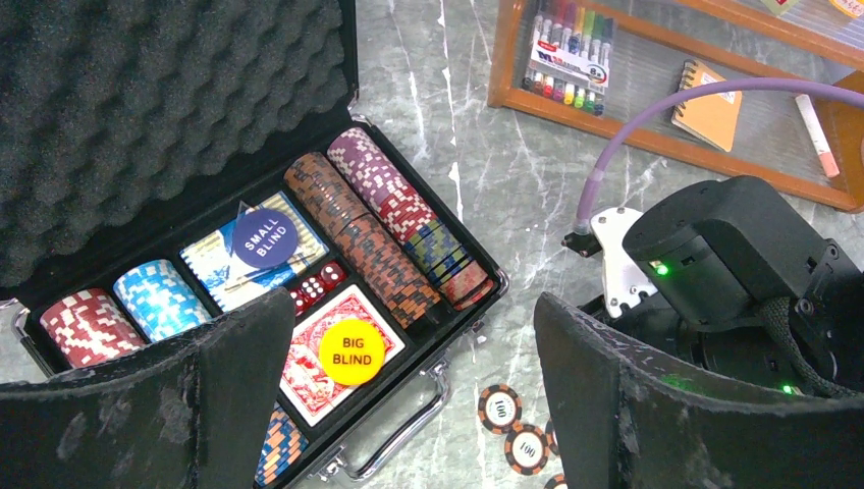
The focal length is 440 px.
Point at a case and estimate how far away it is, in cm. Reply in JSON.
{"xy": [196, 91], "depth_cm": 28.3}
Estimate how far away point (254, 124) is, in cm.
34.0
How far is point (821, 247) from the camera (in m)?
0.205
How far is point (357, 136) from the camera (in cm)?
37.2
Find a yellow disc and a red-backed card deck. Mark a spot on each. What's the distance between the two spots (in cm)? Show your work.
Yellow disc: pixel (352, 341), depth ≈ 33.0 cm
Red-backed card deck: pixel (316, 394), depth ≈ 32.1 cm
Difference across the image ≈ 4.4 cm
Depth difference = 33.0 - 32.1 = 0.9 cm
Total distance = √(difference across the image² + depth difference²) = √(4.4² + 0.9²) = 4.5 cm
